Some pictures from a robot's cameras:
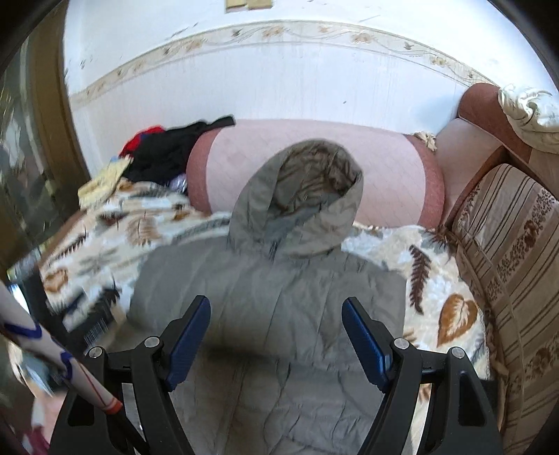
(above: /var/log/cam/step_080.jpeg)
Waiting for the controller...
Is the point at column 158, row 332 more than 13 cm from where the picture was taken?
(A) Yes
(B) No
(A)
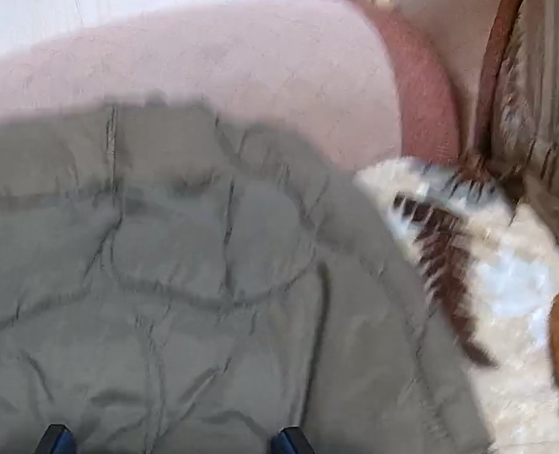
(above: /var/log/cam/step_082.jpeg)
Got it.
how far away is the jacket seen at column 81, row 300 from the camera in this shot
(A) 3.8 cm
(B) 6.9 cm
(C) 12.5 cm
(C)
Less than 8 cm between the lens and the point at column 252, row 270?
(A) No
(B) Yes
(A)
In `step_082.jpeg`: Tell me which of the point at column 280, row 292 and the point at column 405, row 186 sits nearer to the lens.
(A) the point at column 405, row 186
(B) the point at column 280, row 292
(B)
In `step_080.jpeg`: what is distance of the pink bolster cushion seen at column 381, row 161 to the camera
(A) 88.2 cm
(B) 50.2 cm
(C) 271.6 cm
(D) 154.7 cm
(B)
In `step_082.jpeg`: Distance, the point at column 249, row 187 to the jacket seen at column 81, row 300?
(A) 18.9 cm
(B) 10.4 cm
(B)
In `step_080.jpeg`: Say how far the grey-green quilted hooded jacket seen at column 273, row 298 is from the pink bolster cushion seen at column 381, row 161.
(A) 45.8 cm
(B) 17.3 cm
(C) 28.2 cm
(A)
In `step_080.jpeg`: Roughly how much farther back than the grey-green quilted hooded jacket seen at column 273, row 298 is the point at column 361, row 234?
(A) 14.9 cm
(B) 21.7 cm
(B)
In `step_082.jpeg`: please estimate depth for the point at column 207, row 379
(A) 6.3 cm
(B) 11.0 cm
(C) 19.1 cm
(B)
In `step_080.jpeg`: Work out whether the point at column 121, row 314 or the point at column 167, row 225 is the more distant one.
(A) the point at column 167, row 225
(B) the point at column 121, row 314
(A)
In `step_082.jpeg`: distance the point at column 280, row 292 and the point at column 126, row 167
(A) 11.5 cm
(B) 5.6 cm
(A)
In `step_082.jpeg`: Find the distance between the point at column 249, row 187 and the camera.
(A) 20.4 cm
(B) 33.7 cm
(A)
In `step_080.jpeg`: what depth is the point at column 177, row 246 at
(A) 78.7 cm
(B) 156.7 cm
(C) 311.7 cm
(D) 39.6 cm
(D)
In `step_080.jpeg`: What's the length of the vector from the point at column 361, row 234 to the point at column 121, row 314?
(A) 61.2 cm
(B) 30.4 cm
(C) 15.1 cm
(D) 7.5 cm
(A)
